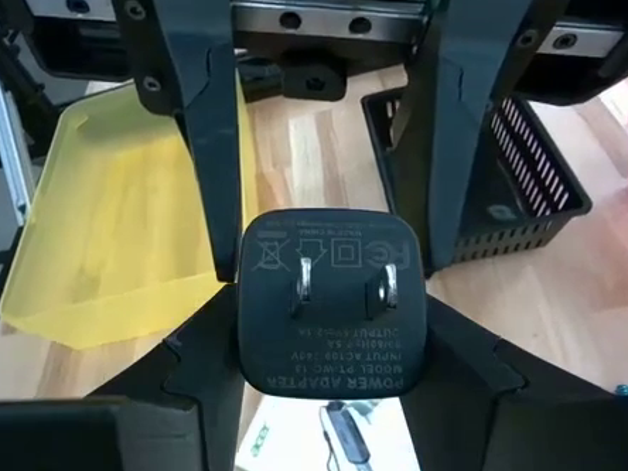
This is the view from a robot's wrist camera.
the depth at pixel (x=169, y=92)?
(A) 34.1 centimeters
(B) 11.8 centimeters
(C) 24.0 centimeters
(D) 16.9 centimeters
B
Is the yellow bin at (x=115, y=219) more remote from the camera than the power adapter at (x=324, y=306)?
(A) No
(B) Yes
B
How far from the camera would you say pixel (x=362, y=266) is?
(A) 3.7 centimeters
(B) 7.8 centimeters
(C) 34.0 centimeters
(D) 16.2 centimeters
B
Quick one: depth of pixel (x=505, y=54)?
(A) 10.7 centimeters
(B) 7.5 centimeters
A
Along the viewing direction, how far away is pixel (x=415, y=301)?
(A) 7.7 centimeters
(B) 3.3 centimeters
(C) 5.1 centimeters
A
